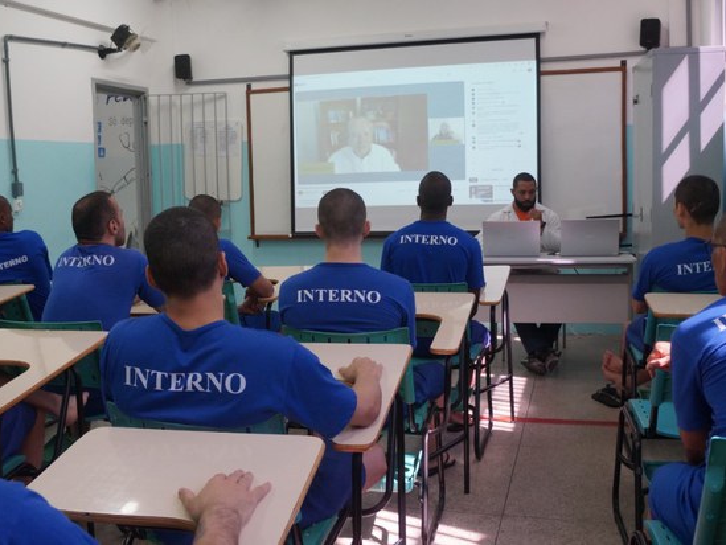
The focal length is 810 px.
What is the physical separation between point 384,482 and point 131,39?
498 cm

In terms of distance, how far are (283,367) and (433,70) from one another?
5.45m

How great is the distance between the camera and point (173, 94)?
23.8 feet

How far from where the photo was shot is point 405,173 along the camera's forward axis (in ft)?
22.8

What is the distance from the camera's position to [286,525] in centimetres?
129

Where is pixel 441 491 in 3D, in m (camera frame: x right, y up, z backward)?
(0.31, -0.87, -3.22)

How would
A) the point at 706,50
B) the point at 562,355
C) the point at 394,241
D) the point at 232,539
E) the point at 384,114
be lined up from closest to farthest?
the point at 232,539
the point at 394,241
the point at 706,50
the point at 562,355
the point at 384,114

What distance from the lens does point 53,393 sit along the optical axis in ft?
9.66

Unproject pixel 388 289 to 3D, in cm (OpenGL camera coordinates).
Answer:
(8, -6, -276)

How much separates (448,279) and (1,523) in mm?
3079

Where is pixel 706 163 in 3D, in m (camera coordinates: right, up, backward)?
(2.05, 0.65, -4.98)

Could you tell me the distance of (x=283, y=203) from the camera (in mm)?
7242

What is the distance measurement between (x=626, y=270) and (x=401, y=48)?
9.07 feet

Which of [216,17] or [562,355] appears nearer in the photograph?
[562,355]

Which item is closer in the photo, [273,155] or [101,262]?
[101,262]

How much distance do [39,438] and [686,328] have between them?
2.16m

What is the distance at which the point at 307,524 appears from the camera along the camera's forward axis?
1929 millimetres

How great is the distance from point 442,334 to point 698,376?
954 mm

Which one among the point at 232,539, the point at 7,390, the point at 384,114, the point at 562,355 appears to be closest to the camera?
the point at 232,539

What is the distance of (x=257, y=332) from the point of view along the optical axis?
1.74 metres

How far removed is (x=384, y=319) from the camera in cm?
275

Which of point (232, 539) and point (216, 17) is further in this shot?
point (216, 17)

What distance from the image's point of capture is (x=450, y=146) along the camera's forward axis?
22.3 feet
